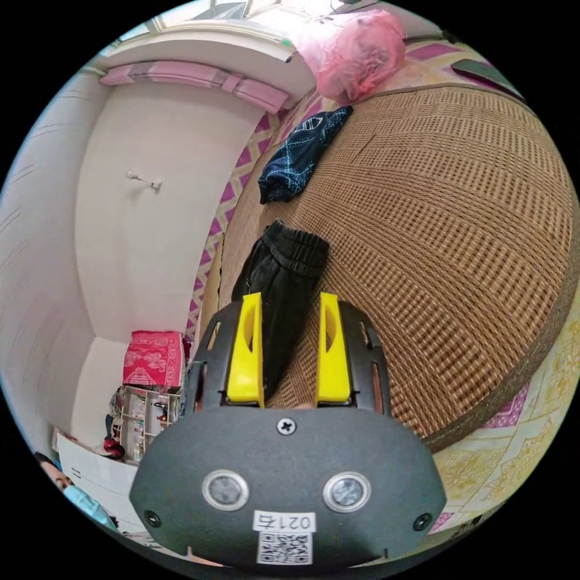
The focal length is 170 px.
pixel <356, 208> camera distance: 195 mm
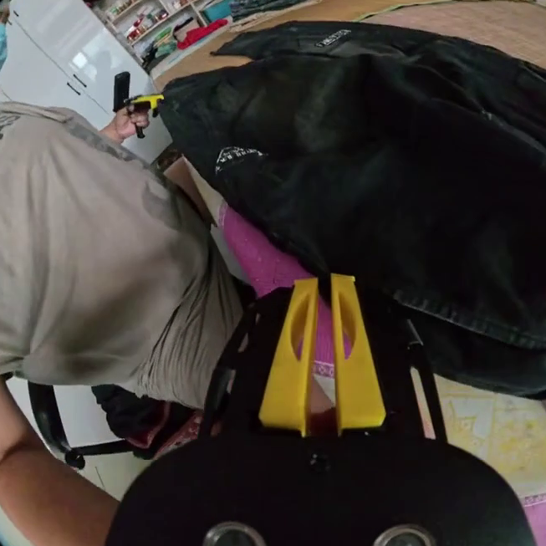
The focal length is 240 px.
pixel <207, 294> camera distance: 417 mm
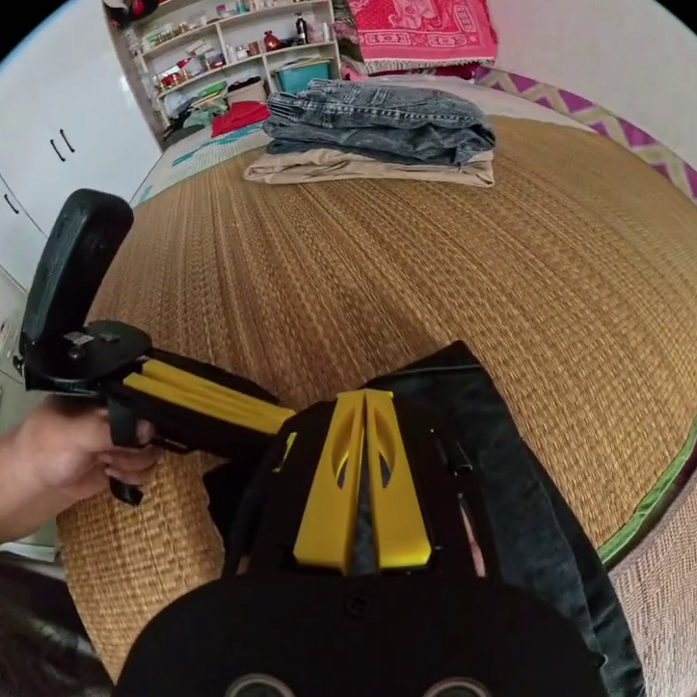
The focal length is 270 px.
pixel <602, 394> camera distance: 178 mm
